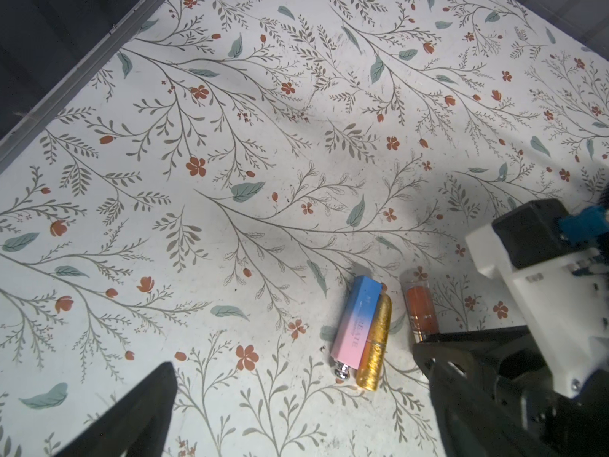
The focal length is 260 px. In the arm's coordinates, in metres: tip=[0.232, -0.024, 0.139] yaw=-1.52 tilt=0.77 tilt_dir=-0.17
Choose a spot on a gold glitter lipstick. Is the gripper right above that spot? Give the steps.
Gold glitter lipstick: pixel (373, 356)
Where the gripper would land: (270, 335)
Error right in the picture ≈ 0.083 m
Error up in the picture ≈ -0.014 m
Picture right, in the arm's axes = (cos(yaw), sin(yaw)) = (cos(-1.52), sin(-1.52)) = (0.051, -0.999)
Picture up, in the arm's axes = (-sin(yaw), cos(yaw)) = (0.999, 0.051)
Move = error right × picture right + error up × picture up = 0.083 × (0.051, -0.999) + (-0.014) × (0.999, 0.051) = (-0.010, -0.084) m
Goal = tip + move = (0.232, -0.024) + (-0.010, -0.084) = (0.222, -0.108) m
Distance to move = √((-0.010)² + (-0.084)²) = 0.085 m
Lined up (within 0.02 m)? 0.085 ≥ 0.02, so no
